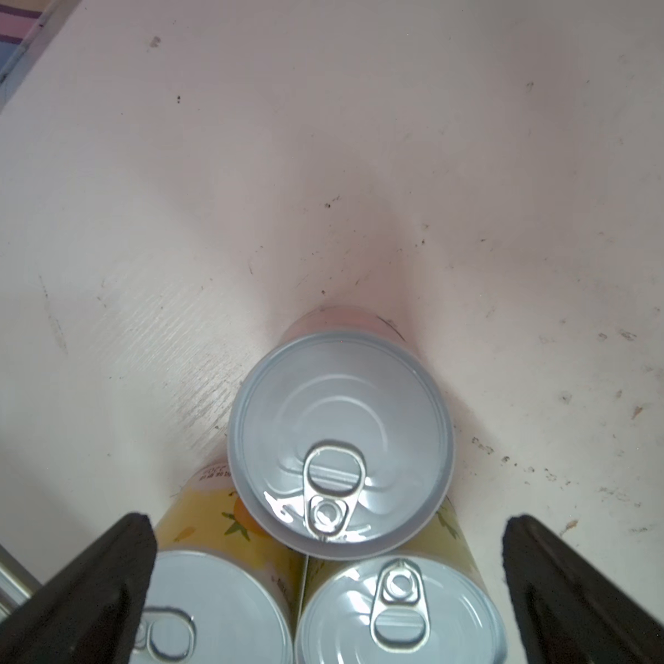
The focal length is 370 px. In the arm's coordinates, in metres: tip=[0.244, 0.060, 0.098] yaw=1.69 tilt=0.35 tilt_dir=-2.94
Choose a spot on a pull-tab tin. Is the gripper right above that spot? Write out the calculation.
Pull-tab tin: at (330, 506)
Going straight down, the gripper lands at: (329, 474)
Error right in the image: about 0.001 m
Error up in the image: about -0.010 m
Image right, in the arm's axes = (cos(yaw), sin(yaw)) = (cos(1.69), sin(1.69)) = (-0.119, 0.993)
Image up, in the arm's axes = (-sin(yaw), cos(yaw)) = (-0.993, -0.119)
Move = error right * image right + error up * image up = 0.001 * (-0.119, 0.993) + (-0.010) * (-0.993, -0.119) = (0.010, 0.002) m
New position = tip + move = (0.244, 0.060) + (0.010, 0.002) = (0.254, 0.062) m
Distance to move = sqrt(0.010^2 + 0.002^2) = 0.010 m
Lined up (within 0.02 m)? 0.010 < 0.02, so yes
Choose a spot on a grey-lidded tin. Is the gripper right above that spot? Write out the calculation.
Grey-lidded tin: at (341, 436)
Going straight down, the gripper lands at: (329, 474)
Error right in the image: about 0.004 m
Error up in the image: about 0.013 m
Image right, in the arm's axes = (cos(yaw), sin(yaw)) = (cos(1.69), sin(1.69)) = (-0.119, 0.993)
Image up, in the arm's axes = (-sin(yaw), cos(yaw)) = (-0.993, -0.119)
Move = error right * image right + error up * image up = 0.004 * (-0.119, 0.993) + 0.013 * (-0.993, -0.119) = (-0.013, 0.002) m
New position = tip + move = (0.244, 0.060) + (-0.013, 0.002) = (0.231, 0.062) m
Distance to move = sqrt((-0.013)^2 + 0.002^2) = 0.013 m
Lined up (within 0.02 m)? 0.013 < 0.02, so yes
